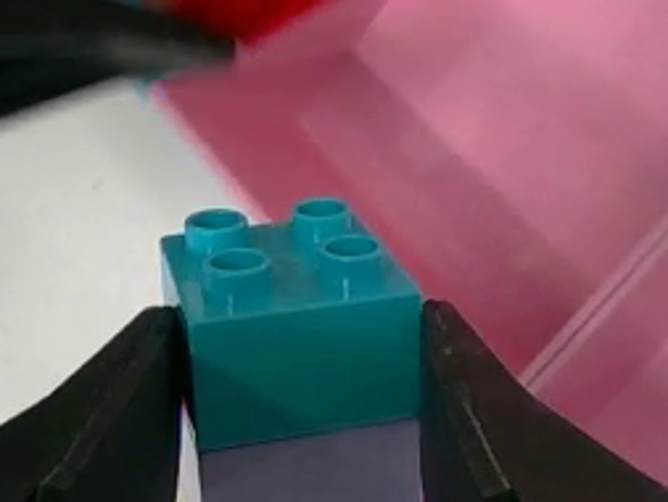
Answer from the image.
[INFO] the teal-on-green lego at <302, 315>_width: 3.1 centimetres
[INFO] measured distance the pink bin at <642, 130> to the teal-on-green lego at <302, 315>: 20.3 centimetres
